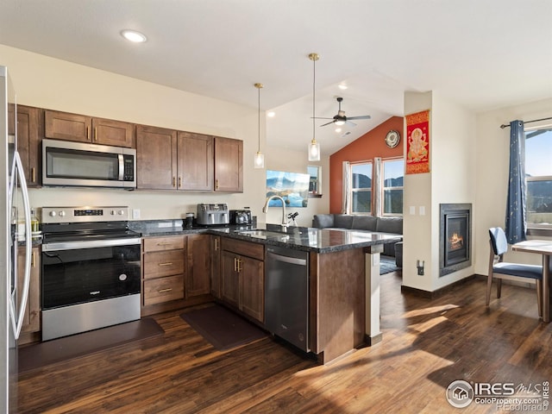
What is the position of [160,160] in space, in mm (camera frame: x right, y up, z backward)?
(-1349, 540, -3461)

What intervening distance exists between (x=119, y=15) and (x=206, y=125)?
6.01ft

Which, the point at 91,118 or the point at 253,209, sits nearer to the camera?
the point at 91,118

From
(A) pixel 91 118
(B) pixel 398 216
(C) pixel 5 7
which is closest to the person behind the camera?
(C) pixel 5 7

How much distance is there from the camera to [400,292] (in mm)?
4070

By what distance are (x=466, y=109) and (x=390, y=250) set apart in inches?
133

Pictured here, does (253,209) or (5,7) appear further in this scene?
(253,209)

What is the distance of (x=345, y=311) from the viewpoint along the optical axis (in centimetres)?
236

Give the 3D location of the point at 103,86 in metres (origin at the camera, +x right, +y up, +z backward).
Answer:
(-1.92, 1.34, -3.30)

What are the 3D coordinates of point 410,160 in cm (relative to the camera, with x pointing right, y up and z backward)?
(187, 64, -410)

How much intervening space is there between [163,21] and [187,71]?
922 millimetres

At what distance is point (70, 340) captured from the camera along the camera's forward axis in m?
2.61

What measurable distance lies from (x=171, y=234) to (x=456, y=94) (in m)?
4.08

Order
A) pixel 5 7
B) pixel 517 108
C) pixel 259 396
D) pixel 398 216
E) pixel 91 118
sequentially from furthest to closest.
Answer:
pixel 398 216 > pixel 517 108 > pixel 91 118 > pixel 5 7 > pixel 259 396

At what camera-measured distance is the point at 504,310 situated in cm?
330

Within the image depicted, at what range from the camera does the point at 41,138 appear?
276cm

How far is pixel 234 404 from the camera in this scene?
179 centimetres

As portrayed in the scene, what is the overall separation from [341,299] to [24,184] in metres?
2.19

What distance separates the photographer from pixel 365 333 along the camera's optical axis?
99.1 inches

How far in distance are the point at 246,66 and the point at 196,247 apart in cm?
209

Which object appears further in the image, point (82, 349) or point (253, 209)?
point (253, 209)

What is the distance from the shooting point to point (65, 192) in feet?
10.1

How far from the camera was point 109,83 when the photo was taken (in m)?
3.34
